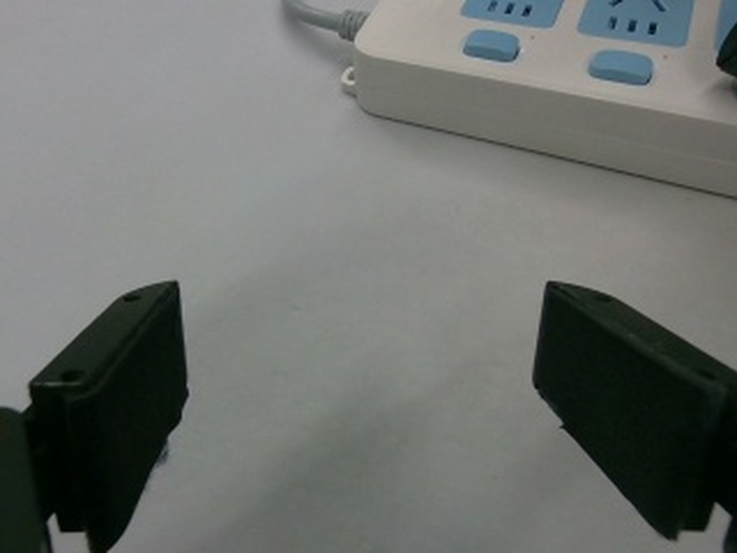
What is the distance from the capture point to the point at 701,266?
0.529 feet

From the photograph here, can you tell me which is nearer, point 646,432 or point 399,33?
point 646,432

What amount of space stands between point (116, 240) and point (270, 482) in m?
0.10

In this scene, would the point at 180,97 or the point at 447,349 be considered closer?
the point at 447,349

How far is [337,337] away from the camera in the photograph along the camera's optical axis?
15.1cm

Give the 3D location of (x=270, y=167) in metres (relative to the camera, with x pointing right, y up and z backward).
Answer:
(-0.038, 0.042, -0.192)

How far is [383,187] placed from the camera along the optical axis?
7.23 inches

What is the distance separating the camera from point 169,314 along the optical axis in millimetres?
83

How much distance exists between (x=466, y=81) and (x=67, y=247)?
154 mm

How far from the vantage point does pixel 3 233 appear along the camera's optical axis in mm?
177

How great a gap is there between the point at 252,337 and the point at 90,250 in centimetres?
7.3

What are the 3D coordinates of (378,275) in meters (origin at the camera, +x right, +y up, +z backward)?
(0.003, 0.000, -0.163)

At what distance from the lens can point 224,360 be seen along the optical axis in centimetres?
14.8

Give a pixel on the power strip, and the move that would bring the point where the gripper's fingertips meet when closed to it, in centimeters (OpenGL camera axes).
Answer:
(572, 104), offset (6.7, 6.3, -5.5)

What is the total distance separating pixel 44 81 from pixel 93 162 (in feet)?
0.24

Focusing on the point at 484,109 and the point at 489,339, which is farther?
the point at 484,109

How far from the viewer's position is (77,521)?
63 millimetres

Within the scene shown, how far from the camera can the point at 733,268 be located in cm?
16.0
